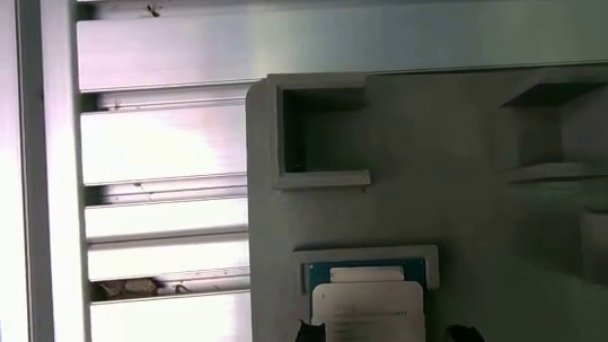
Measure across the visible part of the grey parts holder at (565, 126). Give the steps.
Real size ≈ 3.7 cm
Opposite edges: (560, 72), (568, 177)
Size in the image = √((568 - 560)² + (177 - 72)²) = 105 px
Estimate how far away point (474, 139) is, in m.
0.190
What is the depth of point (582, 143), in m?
0.178
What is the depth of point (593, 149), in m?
0.170
